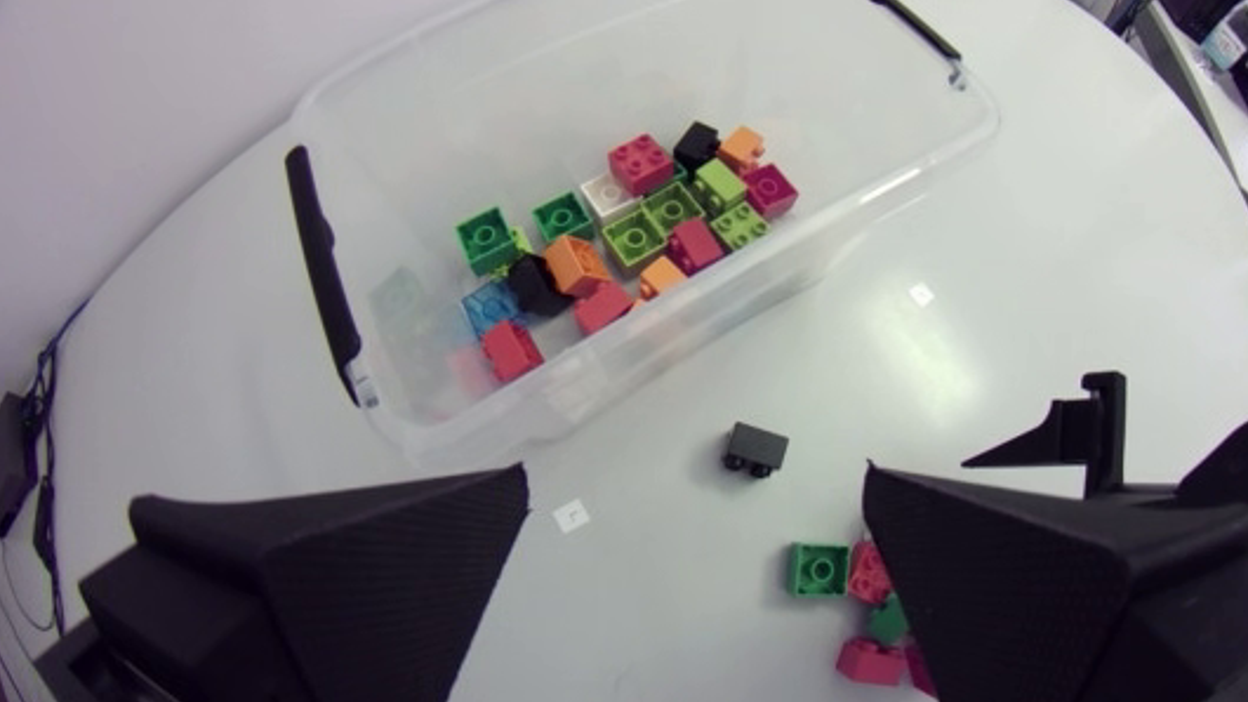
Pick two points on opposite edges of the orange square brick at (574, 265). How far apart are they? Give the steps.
Real size ~ 3.8 cm
Endpoints: (558, 241), (592, 292)
Apparent size = sqrt((592 - 558)**2 + (292 - 241)**2) = 61 px
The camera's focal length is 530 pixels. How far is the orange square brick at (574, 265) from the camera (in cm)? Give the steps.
Distance = focal length * real size / apparent size = 530 * 3.8 / 61 = 33.0 cm
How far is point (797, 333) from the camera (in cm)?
34.6
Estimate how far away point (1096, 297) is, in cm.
37.9
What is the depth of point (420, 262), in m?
0.263
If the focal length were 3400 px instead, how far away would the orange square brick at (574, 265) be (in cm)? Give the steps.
Distance = focal length * real size / apparent size = 3400 * 3.8 / 61 = 211.8 cm
